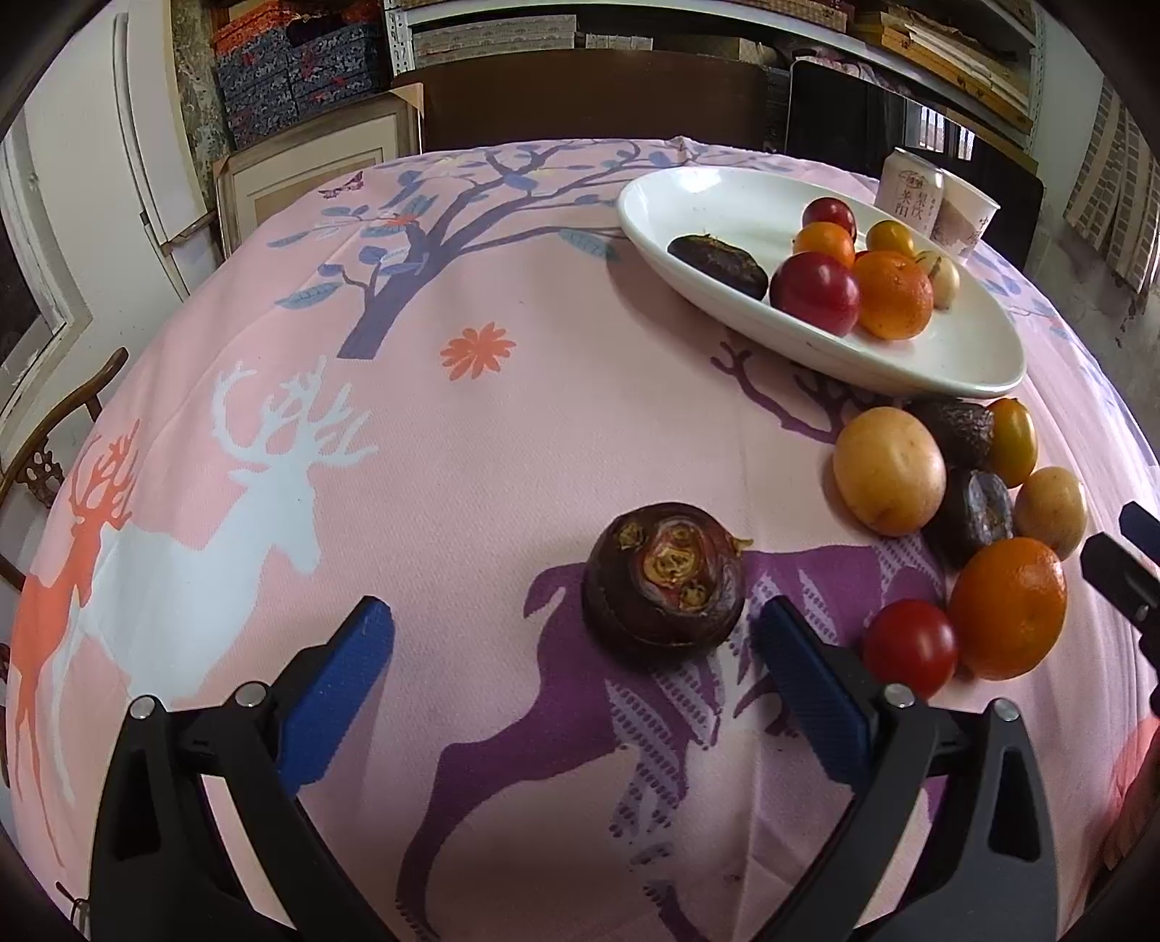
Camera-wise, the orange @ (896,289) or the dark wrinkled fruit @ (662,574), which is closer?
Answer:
the dark wrinkled fruit
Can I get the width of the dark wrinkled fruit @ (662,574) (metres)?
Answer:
~0.040 metres
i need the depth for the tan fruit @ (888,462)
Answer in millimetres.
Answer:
~113 millimetres
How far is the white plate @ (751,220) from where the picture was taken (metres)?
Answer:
~0.260 metres
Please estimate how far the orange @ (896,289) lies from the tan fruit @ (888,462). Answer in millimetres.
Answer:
~106 millimetres
